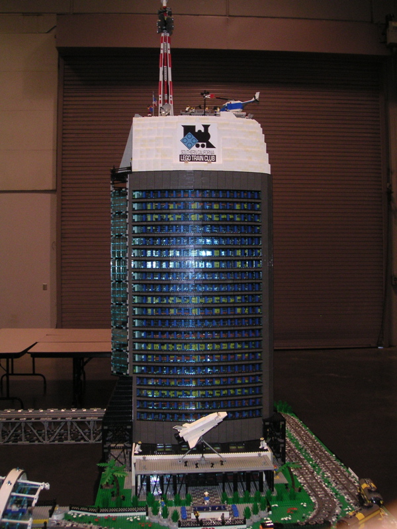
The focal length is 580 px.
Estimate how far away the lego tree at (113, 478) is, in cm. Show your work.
Opposite edges: (116, 461), (116, 498)
True size ≈ 13.1 cm
Size in pixels = 498 - 461 = 37 px
Distance = focal length · true size / size in pixels = 580 · 13.1 / 37 = 205.4 cm
